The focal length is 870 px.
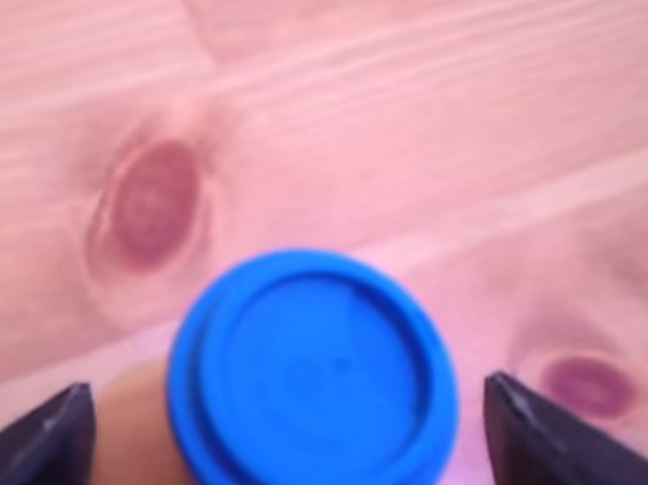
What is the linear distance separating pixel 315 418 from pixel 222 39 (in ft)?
0.315

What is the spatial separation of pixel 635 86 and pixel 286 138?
0.082 m

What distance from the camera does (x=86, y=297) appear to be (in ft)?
0.475

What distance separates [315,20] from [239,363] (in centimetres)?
10.0

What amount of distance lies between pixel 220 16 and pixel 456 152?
0.182 ft

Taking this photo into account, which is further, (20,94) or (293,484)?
(20,94)

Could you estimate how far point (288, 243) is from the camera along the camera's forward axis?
15.9cm

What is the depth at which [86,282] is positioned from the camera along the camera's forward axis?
0.479 ft

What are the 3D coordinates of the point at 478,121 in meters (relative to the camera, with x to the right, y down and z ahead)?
(0.032, -0.025, 0.183)

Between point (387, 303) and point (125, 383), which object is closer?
point (387, 303)

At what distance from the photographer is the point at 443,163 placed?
0.176m

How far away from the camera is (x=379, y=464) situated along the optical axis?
0.341 feet

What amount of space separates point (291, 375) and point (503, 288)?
0.072 m

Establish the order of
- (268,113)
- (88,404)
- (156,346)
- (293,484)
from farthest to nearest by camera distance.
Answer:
(268,113) → (156,346) → (88,404) → (293,484)

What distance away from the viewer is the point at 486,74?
189 millimetres

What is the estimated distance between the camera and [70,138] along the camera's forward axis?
157 millimetres

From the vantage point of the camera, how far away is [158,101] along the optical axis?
0.165m

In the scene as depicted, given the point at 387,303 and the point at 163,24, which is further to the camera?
the point at 163,24

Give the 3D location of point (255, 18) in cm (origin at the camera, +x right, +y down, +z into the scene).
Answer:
(-1.4, -4.7, 18.0)

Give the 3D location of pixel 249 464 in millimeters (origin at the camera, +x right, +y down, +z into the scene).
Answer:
(-8, 25, 98)

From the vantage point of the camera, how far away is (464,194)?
0.570ft

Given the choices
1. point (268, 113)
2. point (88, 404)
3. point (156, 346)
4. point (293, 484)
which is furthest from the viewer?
point (268, 113)

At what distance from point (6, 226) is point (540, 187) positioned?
10.3 centimetres
